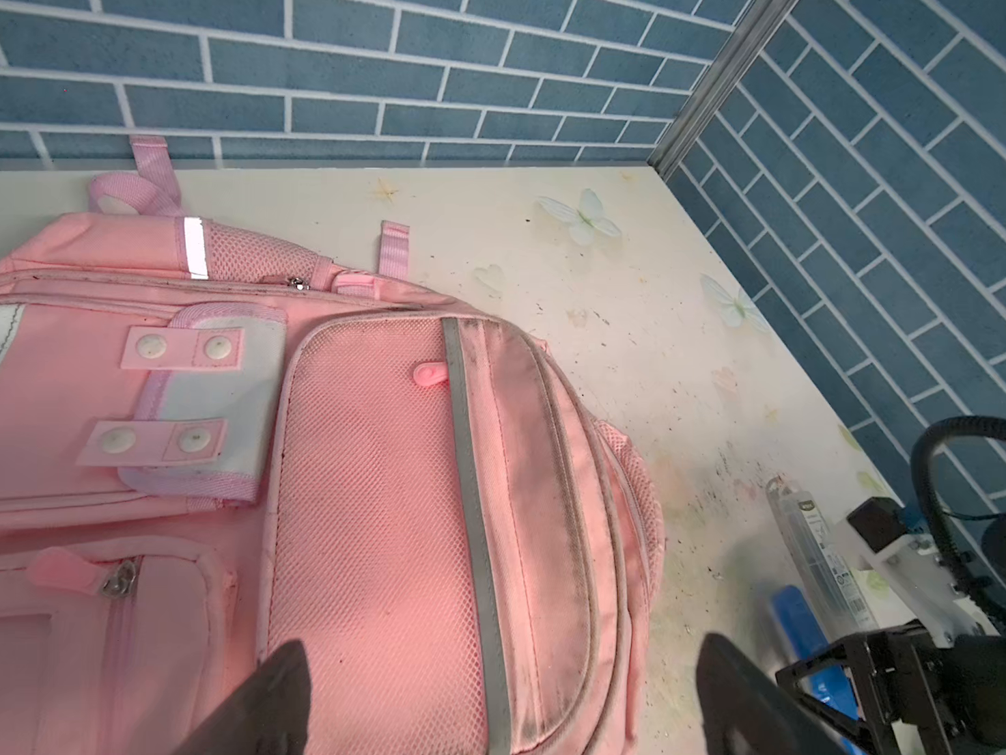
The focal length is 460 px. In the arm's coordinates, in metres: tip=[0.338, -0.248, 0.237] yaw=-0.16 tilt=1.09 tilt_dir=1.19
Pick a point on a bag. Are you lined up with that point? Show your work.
Bag: at (205, 446)
Spot straight below the gripper: (382, 688)
Gap right in the image ~ -0.095 m
Gap up in the image ~ 0.098 m
Image right, in the arm's axes = (cos(yaw), sin(yaw)) = (cos(-0.16), sin(-0.16)) = (0.987, -0.159)
Image up, in the arm's axes = (-sin(yaw), cos(yaw)) = (0.159, 0.987)
Move = gap right * image right + gap up * image up = -0.095 * (0.987, -0.159) + 0.098 * (0.159, 0.987) = (-0.078, 0.112) m
New position = tip + move = (0.338, -0.248) + (-0.078, 0.112) = (0.260, -0.136) m
Distance to move = sqrt((-0.078)**2 + 0.112**2) = 0.136 m
Lined up (within 0.02 m)? 0.136 >= 0.02, so no
